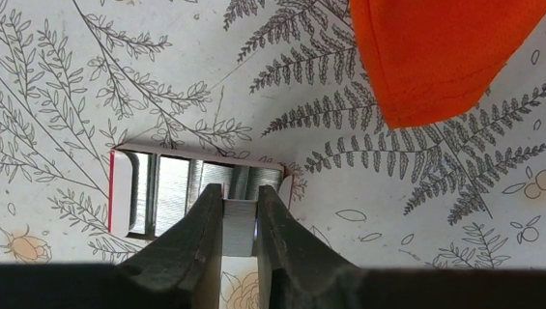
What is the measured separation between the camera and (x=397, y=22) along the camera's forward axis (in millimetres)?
142

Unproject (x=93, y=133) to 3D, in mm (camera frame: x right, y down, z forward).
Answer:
(-75, -9, 168)

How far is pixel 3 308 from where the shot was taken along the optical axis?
3.0cm

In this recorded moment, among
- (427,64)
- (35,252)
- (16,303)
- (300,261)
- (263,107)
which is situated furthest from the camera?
(35,252)

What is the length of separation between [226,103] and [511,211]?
12.3 centimetres

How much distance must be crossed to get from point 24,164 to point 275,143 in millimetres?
109

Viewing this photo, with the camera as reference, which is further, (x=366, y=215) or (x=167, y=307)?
(x=366, y=215)

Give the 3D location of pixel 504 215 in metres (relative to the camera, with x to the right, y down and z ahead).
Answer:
(0.094, 0.025, 0.176)

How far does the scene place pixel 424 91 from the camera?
0.15 meters

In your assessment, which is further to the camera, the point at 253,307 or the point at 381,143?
the point at 253,307

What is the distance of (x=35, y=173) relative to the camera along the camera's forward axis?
17.5 cm

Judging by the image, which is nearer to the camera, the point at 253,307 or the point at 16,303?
the point at 16,303

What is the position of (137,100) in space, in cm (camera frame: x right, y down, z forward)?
(-5.4, -2.1, 16.3)

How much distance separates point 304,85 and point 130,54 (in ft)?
0.22

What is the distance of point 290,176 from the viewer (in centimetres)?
17.3

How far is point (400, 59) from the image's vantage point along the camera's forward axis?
144 mm

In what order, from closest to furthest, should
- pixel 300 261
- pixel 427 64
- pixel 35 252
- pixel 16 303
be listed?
1. pixel 16 303
2. pixel 300 261
3. pixel 427 64
4. pixel 35 252

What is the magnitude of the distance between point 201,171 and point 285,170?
3.4 cm

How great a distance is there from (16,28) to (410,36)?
0.15 metres

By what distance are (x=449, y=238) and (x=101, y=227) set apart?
0.15 metres

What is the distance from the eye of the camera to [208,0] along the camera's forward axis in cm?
15.0

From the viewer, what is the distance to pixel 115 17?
15.2 centimetres

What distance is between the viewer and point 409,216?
17.8 cm
